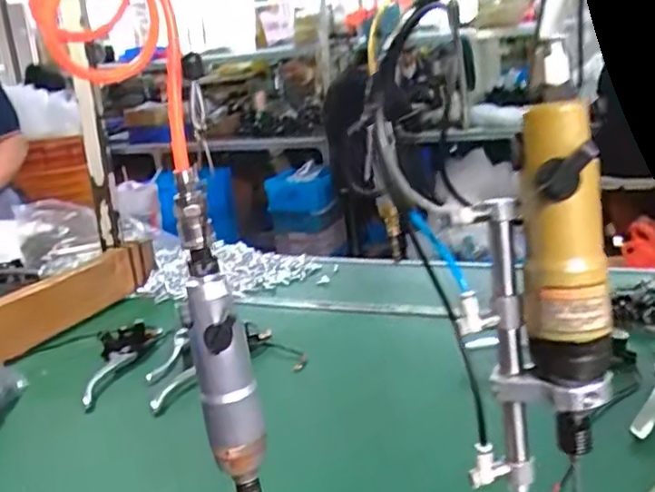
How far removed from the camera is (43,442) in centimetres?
75.1

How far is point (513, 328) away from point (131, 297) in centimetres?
95.3

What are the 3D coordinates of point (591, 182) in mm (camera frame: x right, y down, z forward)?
(126, -30, 303)

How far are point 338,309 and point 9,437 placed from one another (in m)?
0.53

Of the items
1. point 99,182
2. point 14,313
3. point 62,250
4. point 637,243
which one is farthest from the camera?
point 637,243

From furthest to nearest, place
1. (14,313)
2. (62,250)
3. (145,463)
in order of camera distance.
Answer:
(62,250)
(14,313)
(145,463)

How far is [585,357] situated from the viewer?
315 millimetres

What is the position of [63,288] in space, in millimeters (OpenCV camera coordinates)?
(-425, 68, 1030)

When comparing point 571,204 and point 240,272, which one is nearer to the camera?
point 571,204

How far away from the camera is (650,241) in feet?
5.20

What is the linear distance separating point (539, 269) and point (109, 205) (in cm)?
101.2

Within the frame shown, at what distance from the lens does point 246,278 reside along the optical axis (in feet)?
4.02

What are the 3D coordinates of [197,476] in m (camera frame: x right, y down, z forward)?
(-0.158, 0.280, 0.778)

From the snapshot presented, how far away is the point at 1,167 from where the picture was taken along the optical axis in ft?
5.52

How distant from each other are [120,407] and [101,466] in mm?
78

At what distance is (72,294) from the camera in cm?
105.1

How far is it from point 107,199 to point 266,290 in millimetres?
342

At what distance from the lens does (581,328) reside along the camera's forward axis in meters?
0.31

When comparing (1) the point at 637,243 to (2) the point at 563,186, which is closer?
(2) the point at 563,186

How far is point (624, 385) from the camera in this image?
750 millimetres

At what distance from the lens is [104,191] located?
119.6cm

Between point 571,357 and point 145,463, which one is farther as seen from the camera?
point 145,463

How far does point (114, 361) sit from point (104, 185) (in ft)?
1.41
